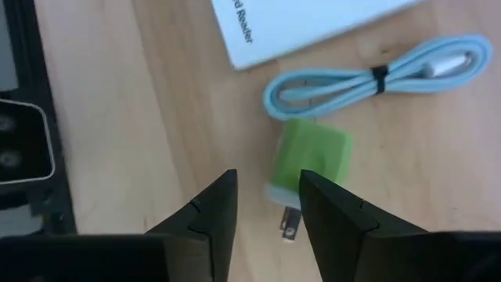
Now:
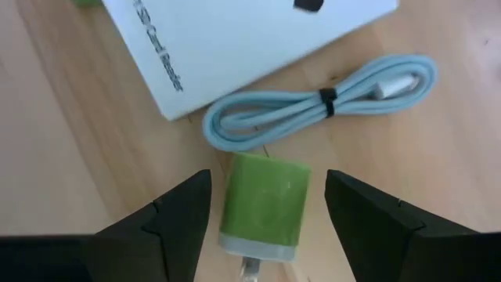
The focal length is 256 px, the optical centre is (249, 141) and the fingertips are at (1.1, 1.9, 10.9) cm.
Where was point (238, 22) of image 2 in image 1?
out of view
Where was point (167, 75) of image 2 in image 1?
[240, 28]
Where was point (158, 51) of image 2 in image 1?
[236, 6]
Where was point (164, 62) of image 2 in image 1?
[240, 16]
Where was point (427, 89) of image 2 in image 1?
[479, 68]
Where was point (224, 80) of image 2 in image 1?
[289, 37]
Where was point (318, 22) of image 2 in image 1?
out of view
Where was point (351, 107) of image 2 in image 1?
[402, 85]
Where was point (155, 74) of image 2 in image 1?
[231, 25]
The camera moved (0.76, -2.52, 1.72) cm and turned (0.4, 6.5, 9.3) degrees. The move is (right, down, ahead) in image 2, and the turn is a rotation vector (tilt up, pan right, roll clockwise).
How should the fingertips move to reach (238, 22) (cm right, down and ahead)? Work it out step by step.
Match in image 1: out of view, so can't triangulate
Estimated depth ≈ 10.7 cm
Right of the camera = (x - centre x) × depth / focal length = (238 - 249) × 10.7 / 256 = -0.5 cm
Down from the camera = (y - centre y) × depth / focal length = (22 - 141) × 10.7 / 256 = -5.0 cm
Offset = (right, down, depth) - fingertips = (-0.5, -5.0, 10.7) - (1.1, 1.9, 10.9) = (-1.6, -6.9, -0.2) cm
Between the fingers? no
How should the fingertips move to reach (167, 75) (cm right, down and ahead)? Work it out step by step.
Match in image 1: (240, 28)
Lens distortion: small
Without the rotation = (240, 28) rotated by (-0.4, -6.5, -9.3) degrees = (193, 34)
Shift in y = 34 - 75 = -41 px
Pixels from centre = 34 - 141 = -107 px
Depth = (focal length × move down - pixels from centre × move ahead) / shift = (256 × (-2.52) - (-107) × 1.72) / (-41) = (-645.12 - (-184.04)) / (-41) = -461.08 / (-41) = 11.2 cm
Right of the camera = (x - centre x) × depth / focal length = (167 - 249) × 11.2 / 256 = -3.6 cm
Down from the camera = (y - centre y) × depth / focal length = (75 - 141) × 11.2 / 256 = -2.9 cm
Offset = (right, down, depth) - fingertips = (-3.6, -2.9, 11.2) - (1.1, 1.9, 10.9) = (-4.7, -4.8, 0.3) cm
Between the fingers? no
